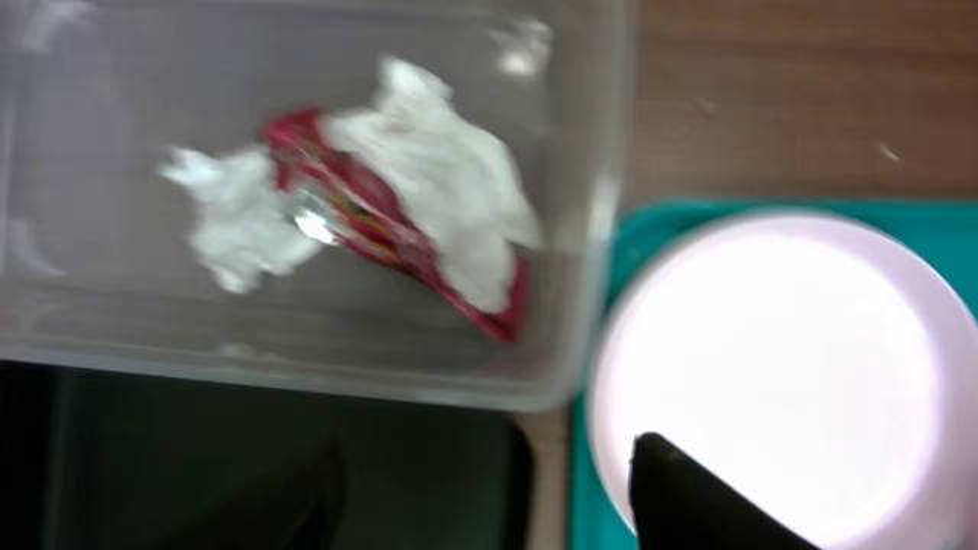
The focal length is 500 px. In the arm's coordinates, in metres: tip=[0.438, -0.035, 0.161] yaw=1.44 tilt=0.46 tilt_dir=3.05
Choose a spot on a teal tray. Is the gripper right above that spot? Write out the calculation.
Teal tray: pixel (935, 226)
Where the gripper would land: (491, 382)
Gap right in the picture ~ 0.219 m
Gap up in the picture ~ 0.061 m
Picture right, in the arm's axes = (cos(yaw), sin(yaw)) = (cos(1.44), sin(1.44)) = (0.130, 0.991)
Picture up, in the arm's axes = (-sin(yaw), cos(yaw)) = (-0.991, 0.130)
Move = gap right * picture right + gap up * picture up = 0.219 * (0.130, 0.991) + 0.061 * (-0.991, 0.130) = (-0.032, 0.225) m
Target = tip + move = (0.438, -0.035) + (-0.032, 0.225) = (0.406, 0.190) m
Length of the move = sqrt((-0.032)**2 + 0.225**2) = 0.227 m
Lined up (within 0.02 m)? 0.227 >= 0.02, so no
